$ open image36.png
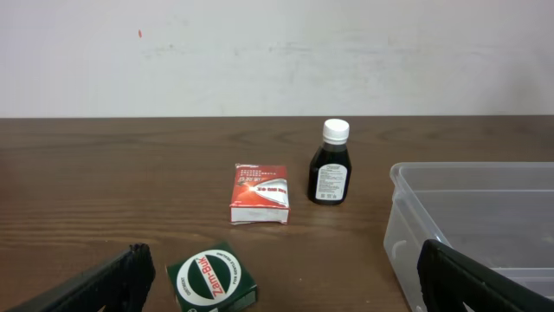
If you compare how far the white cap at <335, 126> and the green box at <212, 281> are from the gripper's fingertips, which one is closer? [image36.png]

the green box

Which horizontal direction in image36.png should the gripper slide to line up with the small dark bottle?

right

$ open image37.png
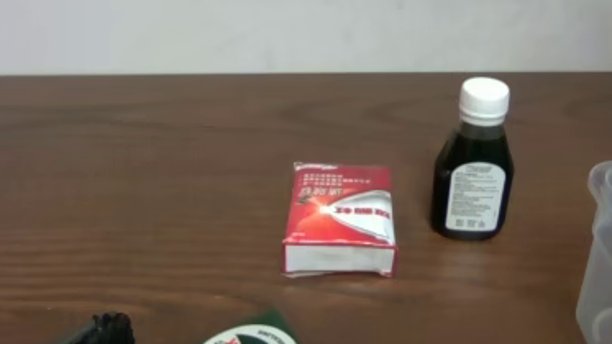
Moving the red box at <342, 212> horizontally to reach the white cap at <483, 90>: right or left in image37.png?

right

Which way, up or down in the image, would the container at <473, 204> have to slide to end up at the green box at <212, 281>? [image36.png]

down

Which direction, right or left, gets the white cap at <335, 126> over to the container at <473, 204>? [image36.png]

right

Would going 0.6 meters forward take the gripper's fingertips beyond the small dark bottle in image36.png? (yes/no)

yes

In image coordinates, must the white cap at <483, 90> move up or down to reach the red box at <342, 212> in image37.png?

down

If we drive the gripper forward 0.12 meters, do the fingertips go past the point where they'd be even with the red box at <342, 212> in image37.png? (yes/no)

no

